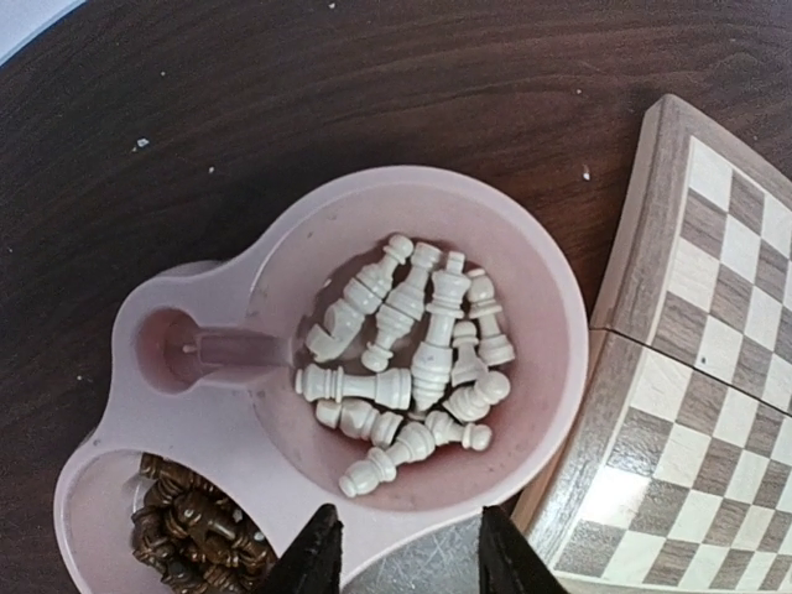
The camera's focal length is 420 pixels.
**What's the remaining forward stroke to the checkered wooden chessboard at x=670, y=495? (in centimeters) Reply in plain English.**
I'd say 5.5 cm.

**For this frame, decide whether the end effector is aligned with the pink double-bowl dish at x=235, y=423 to within 4 cm.**
No

**Side of the checkered wooden chessboard at x=670, y=495 with respect to the end effector: left or right? Reply in plain English.**
Right, I think.

